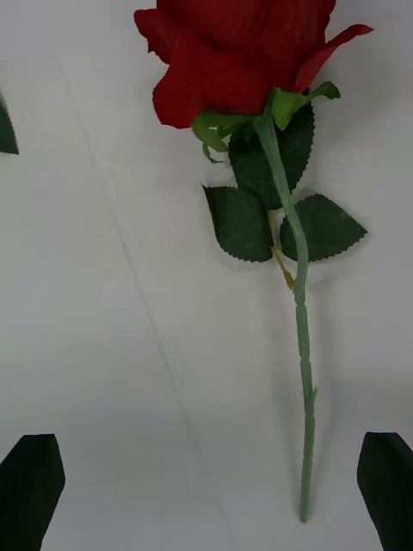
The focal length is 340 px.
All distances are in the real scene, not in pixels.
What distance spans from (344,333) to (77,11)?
236mm

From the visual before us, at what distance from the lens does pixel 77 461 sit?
286mm

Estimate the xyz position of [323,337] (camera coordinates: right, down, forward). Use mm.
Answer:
(68, 34, 188)

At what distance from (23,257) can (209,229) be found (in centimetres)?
14.8

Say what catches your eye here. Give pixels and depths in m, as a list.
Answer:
- thin slick stem (302, 344): 0.189 m

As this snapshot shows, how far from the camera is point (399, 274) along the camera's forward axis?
16.7cm

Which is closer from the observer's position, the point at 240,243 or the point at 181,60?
the point at 181,60

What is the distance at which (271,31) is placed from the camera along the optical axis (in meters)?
0.110

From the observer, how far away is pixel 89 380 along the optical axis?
257 mm

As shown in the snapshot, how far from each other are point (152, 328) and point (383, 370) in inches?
5.47

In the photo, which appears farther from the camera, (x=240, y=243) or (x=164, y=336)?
(x=164, y=336)

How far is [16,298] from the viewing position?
0.263 m

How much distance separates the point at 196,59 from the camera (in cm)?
11.1

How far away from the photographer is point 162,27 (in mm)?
116

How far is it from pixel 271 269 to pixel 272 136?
0.234ft

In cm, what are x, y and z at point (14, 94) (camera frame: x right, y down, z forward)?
(-12.3, -12.0, 21.9)

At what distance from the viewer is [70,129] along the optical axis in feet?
0.693

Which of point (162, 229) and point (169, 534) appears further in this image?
point (169, 534)
